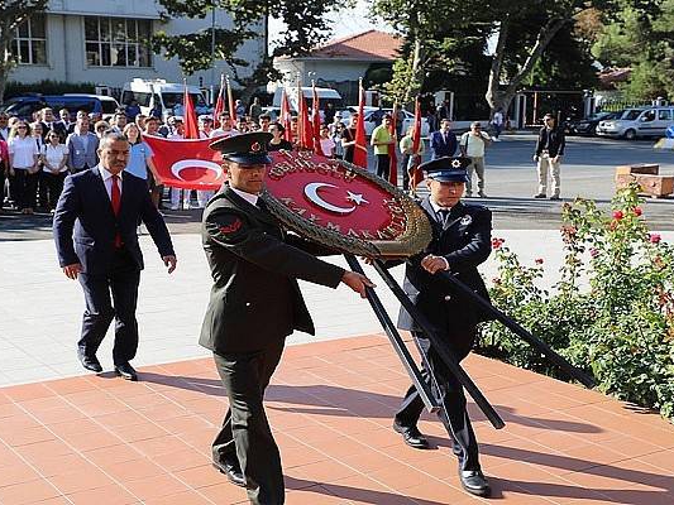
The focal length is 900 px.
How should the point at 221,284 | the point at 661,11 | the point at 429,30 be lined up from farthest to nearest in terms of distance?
the point at 661,11 > the point at 429,30 > the point at 221,284

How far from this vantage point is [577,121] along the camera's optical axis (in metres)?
48.6

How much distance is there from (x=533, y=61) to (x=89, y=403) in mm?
39672

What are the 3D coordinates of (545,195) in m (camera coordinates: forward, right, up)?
(19.01, 4.37, 1.21)

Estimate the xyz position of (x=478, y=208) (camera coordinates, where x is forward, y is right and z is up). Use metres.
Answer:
(5.29, 0.83, 0.25)

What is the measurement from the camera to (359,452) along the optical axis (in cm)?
553

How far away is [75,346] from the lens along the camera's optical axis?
778 cm

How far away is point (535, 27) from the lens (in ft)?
152

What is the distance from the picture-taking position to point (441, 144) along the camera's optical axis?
18014 mm

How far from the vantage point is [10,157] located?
50.6ft

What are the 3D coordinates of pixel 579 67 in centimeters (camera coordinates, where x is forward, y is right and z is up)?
(5018, 1343, 1025)

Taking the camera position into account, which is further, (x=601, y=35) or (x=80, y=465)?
(x=601, y=35)

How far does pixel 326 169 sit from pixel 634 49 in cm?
4620

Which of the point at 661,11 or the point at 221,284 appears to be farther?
the point at 661,11

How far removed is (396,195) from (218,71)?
39578 millimetres

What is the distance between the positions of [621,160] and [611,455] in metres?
26.6

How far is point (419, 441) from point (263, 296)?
5.66ft

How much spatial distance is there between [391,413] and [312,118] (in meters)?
8.84

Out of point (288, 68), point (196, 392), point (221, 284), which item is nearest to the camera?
point (221, 284)

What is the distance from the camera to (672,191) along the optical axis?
1972 centimetres

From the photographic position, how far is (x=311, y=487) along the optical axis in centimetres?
501

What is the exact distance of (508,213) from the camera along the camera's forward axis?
1651 cm
